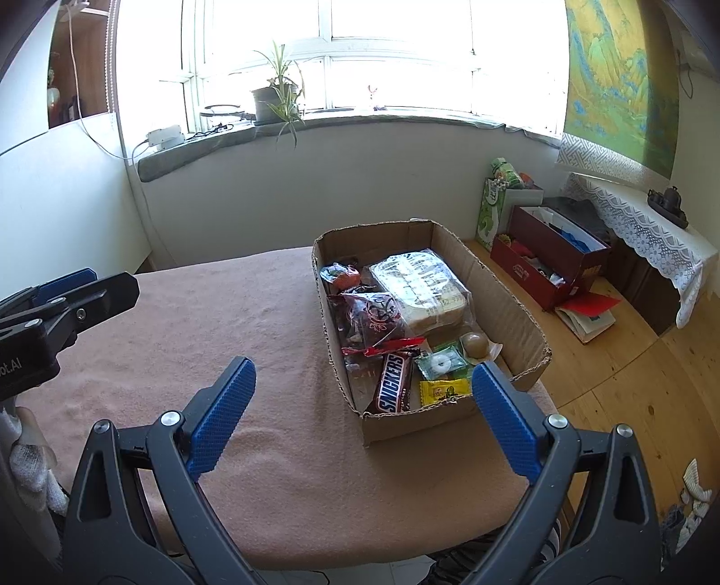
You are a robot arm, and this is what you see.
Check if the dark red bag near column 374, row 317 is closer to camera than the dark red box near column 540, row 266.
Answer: yep
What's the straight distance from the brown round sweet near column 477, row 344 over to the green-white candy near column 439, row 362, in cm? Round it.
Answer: about 4 cm
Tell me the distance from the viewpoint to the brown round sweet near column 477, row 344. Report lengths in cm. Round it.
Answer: about 24 cm
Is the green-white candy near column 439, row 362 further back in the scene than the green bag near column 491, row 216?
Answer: nope
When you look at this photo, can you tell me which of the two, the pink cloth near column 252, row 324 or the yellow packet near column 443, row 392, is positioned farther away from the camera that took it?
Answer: the pink cloth
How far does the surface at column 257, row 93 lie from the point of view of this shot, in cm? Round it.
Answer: about 60 cm
